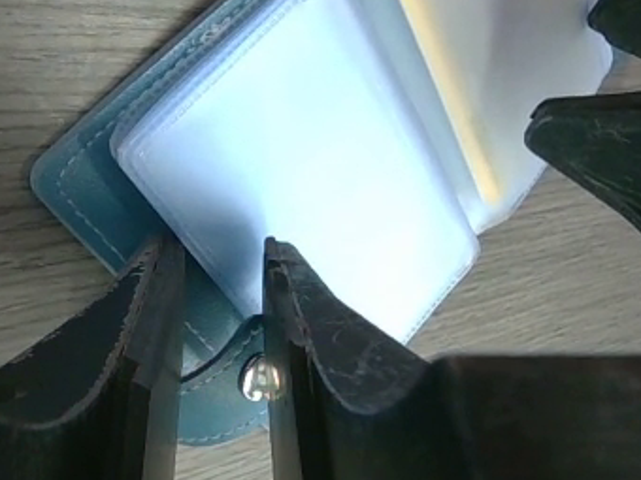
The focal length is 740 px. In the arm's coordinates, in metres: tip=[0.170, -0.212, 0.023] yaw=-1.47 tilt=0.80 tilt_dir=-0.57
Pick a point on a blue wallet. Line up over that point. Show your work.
Blue wallet: pixel (78, 177)
Where the gripper would land: (216, 255)
Offset right in the picture ≈ -0.026 m
Offset up in the picture ≈ 0.019 m
Picture right, in the arm's axes = (cos(yaw), sin(yaw)) = (cos(-1.47), sin(-1.47)) = (0.101, -0.995)
Picture up, in the arm's axes = (-sin(yaw), cos(yaw)) = (0.995, 0.101)
Move = offset right * picture right + offset up * picture up = -0.026 * (0.101, -0.995) + 0.019 * (0.995, 0.101) = (0.016, 0.028) m
Target = tip + move = (0.170, -0.212) + (0.016, 0.028) = (0.186, -0.184) m
Distance to move = sqrt(0.016^2 + 0.028^2) = 0.032 m
Lined up to begin with (within 0.02 m)? 0.032 >= 0.02, so no
